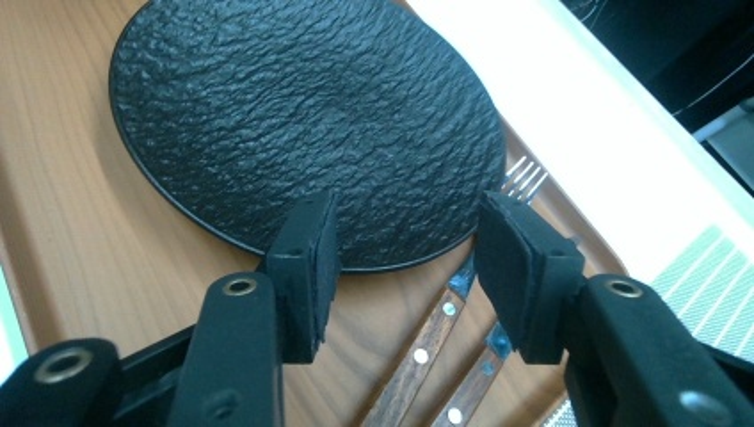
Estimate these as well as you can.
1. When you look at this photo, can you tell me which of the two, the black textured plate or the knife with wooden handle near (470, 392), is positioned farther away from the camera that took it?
Farther: the black textured plate
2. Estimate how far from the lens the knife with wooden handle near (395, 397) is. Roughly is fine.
Looks like 6 inches.
